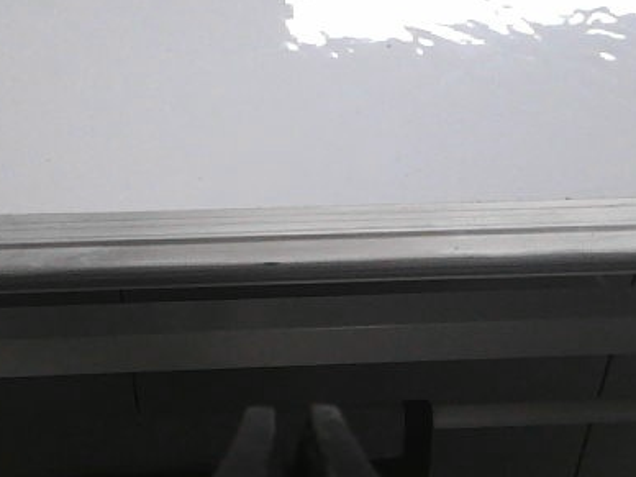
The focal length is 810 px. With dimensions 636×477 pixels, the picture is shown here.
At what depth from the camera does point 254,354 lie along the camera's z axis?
0.268 metres

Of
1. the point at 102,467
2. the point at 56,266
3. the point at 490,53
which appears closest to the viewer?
the point at 56,266

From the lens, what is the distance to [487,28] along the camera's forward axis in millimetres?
259

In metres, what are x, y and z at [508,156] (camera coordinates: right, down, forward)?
(0.059, -0.025, 0.252)

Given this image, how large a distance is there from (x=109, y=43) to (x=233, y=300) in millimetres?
89

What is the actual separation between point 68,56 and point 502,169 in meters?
0.139

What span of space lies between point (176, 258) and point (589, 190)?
12.8 centimetres

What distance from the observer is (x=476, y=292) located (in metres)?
0.252

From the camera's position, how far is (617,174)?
0.830 feet

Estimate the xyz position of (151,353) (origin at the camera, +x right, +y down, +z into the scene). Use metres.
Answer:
(-0.055, 0.038, 0.263)

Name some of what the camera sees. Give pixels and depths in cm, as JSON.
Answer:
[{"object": "whiteboard", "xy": [95, 40], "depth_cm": 25.1}]

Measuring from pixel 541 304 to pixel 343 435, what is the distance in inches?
6.71

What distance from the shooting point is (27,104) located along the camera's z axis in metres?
0.246

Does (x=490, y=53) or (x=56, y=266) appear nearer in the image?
(x=56, y=266)

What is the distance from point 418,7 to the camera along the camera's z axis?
0.259 m

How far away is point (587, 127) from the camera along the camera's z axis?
0.255 meters

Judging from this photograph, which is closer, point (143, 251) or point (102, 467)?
point (143, 251)

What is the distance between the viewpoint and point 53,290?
0.240m
